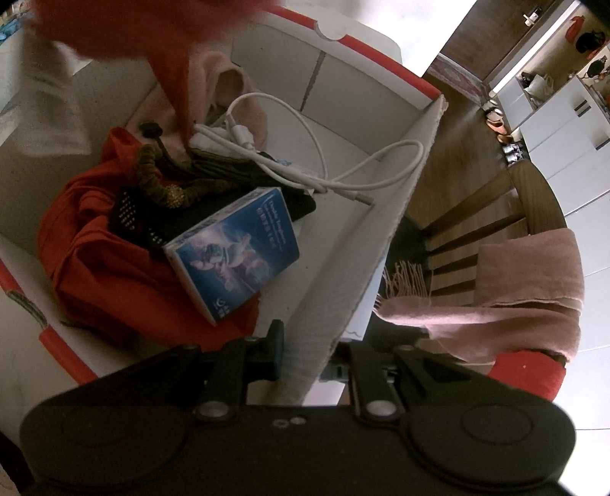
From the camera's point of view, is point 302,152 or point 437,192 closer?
point 302,152

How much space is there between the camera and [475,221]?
4.414 feet

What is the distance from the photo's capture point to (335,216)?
23.5 cm

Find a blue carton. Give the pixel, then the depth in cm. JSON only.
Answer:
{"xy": [233, 252], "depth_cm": 15.0}

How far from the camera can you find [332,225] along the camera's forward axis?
0.761 feet

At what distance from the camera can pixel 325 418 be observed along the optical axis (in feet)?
0.173

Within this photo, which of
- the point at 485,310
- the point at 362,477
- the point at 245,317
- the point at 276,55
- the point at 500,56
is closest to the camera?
the point at 362,477

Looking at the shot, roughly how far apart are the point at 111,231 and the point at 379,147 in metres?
0.231

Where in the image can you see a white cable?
(325, 184)

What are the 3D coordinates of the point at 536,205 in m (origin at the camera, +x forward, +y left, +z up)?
(0.360, -0.405, 0.090)

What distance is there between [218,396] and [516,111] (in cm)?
287.5

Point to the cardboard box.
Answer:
(366, 244)

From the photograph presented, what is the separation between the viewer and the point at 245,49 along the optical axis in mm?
215

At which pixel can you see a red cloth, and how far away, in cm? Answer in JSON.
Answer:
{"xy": [95, 263], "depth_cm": 12.1}

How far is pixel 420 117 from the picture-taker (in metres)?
0.188

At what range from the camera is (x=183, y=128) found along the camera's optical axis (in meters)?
0.175

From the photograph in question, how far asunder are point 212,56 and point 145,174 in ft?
0.425

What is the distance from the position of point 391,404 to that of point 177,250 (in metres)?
0.112

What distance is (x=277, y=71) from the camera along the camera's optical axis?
22.5 centimetres

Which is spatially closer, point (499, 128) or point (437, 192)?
point (437, 192)

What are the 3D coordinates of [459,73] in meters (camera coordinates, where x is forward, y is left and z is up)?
(2.013, -1.517, 1.787)
